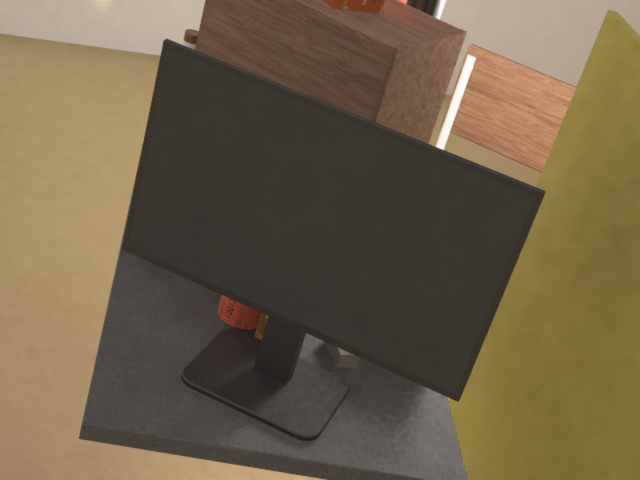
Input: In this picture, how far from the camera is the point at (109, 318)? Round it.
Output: 1.6 m
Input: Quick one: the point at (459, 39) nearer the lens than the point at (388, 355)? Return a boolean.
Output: false
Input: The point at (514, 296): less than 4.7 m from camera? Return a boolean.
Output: true
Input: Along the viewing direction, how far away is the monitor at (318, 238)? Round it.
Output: 1.4 m
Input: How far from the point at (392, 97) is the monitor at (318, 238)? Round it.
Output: 0.3 m
